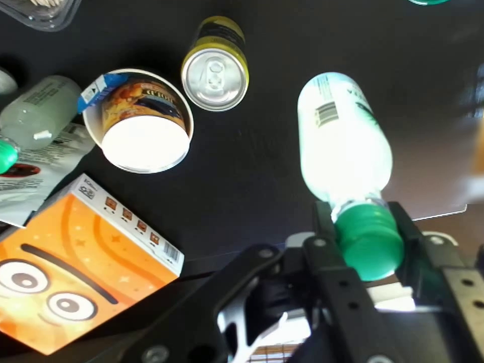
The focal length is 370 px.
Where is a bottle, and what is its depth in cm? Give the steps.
Position in the image: (347, 157)
Endpoints: (315, 194), (391, 156)
Span in the image = √((391 − 315)² + (194 − 156)²) = 85 px
Actual span ≈ 4.5 cm
Depth = focal length × actual span / span in the image = 370 × 4.5 / 85 = 19.6 cm
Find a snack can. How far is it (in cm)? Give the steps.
Position in the image: (215, 73)
Endpoints: (182, 67), (245, 60)
Span in the image = √((245 − 182)² + (67 − 60)²) = 63 px
Actual span ≈ 5.4 cm
Depth = focal length × actual span / span in the image = 370 × 5.4 / 63 = 31.7 cm
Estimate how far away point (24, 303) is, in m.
0.55
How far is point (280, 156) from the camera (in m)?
0.54
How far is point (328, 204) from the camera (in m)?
0.16
